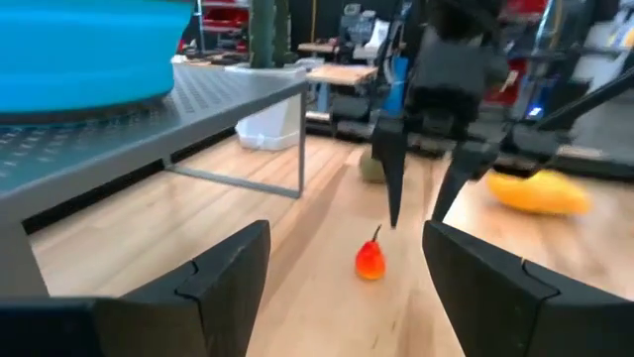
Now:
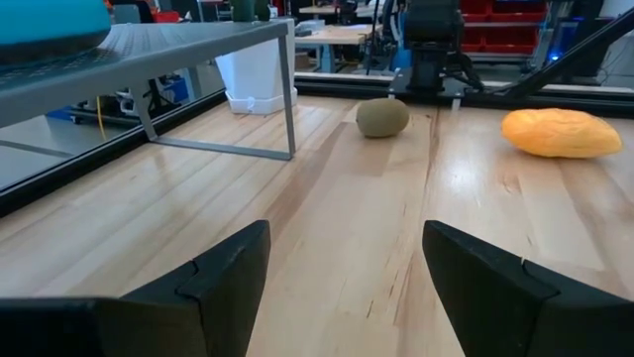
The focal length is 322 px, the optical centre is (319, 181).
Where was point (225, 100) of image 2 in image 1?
[234, 133]
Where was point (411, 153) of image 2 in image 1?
[408, 199]
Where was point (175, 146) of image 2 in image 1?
[190, 175]
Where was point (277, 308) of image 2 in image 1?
[294, 337]
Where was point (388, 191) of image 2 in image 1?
[388, 234]
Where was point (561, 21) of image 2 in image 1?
[540, 78]
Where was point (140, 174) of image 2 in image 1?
[157, 200]
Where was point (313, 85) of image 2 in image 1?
[319, 127]
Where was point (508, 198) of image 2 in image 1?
hidden
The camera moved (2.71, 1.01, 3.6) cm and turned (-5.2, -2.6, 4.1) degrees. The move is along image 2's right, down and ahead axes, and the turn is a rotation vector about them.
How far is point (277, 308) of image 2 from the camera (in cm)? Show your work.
In image 1: (294, 337)
Lens distortion: small
With the camera's turn undone = (294, 337) rotated by (5.2, 2.6, -4.1) degrees = (319, 303)
Disparity in x = 319 - 277 = 42 px
Pixels from centre = 319 - 319 = 0 px
Depth = (focal length * move right - pixels from centre * move ahead) / disparity = (322 * 2.71 - 0 * 3.6) / 42 = (872.62 - 0) / 42 = 872.62 / 42 = 20.8 cm
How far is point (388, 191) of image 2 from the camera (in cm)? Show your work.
In image 1: (388, 234)
Lens distortion: small
With the camera's turn undone = (388, 234) rotated by (5.2, 2.6, -4.1) degrees = (405, 199)
Disparity in x = 405 - 388 = 17 px
Pixels from centre = 405 - 319 = 86 px
Depth = (focal length * move right - pixels from centre * move ahead) / disparity = (322 * 2.71 - 86 * 3.6) / 17 = (872.62 - 309.6) / 17 = 563.02 / 17 = 33.1 cm
